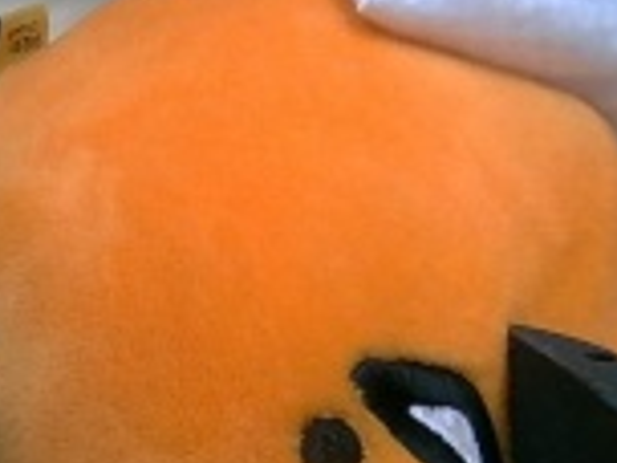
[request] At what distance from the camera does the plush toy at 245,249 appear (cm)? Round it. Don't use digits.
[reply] eight centimetres
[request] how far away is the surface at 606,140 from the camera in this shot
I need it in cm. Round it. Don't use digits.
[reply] thirteen centimetres
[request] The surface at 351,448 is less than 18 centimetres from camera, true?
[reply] yes
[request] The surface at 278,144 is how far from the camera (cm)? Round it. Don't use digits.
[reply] nine centimetres
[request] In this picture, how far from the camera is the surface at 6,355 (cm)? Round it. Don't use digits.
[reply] eight centimetres
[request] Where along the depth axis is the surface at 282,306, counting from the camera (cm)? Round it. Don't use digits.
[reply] eight centimetres
